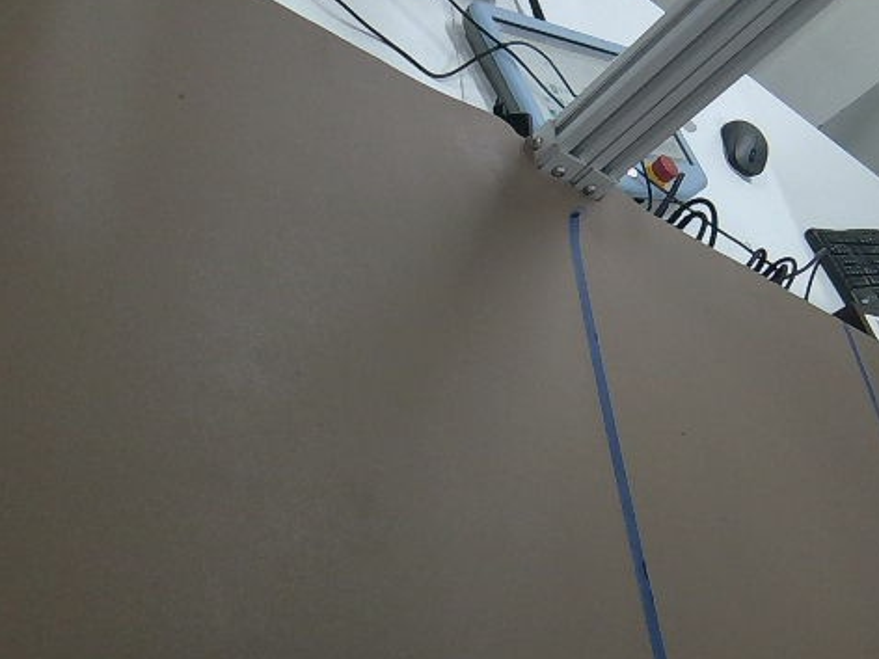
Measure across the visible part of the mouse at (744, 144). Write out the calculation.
Real span ≈ 8.6 cm
Edges: (736, 119), (755, 174)
Span in pixels = sqrt((755 - 736)^2 + (174 - 119)^2) = 58 px
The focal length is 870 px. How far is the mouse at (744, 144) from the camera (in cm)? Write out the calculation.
Distance = focal length * real span / span in pixels = 870 * 8.6 / 58 = 129.0 cm
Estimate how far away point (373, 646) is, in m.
0.343
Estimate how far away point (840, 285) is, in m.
1.227
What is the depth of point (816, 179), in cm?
144.0
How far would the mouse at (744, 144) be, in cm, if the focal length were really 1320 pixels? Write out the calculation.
Distance = focal length * real span / span in pixels = 1320 * 8.6 / 58 = 195.7 cm
